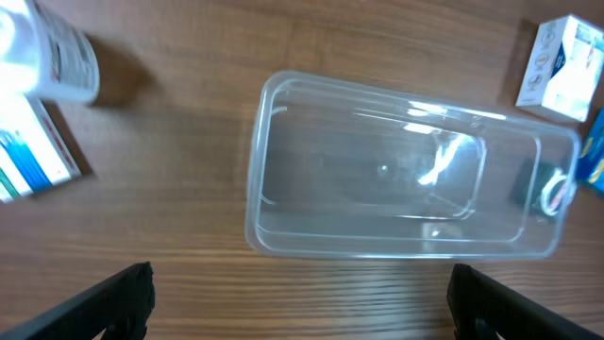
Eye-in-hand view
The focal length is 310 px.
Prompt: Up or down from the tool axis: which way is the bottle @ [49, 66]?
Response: Up.

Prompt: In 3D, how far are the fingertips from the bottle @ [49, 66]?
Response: 19.8 cm.

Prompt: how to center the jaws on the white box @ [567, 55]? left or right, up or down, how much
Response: Right: 30.9 cm, up: 3.7 cm.

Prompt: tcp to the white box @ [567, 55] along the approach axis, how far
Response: 30.7 cm.

